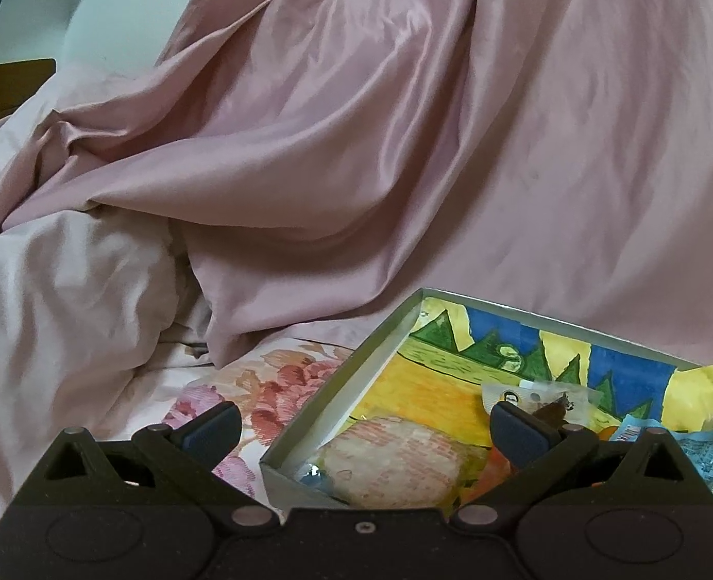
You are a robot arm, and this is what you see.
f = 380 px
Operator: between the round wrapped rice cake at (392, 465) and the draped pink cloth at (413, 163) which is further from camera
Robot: The draped pink cloth
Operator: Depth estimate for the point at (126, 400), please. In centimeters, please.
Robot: 29.4 cm
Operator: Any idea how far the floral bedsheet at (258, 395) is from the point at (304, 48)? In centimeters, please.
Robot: 34.6 cm
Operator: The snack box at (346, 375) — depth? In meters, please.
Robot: 0.254 m
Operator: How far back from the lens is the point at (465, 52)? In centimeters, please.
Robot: 29.8 cm
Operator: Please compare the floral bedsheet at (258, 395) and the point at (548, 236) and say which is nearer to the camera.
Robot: The floral bedsheet at (258, 395)
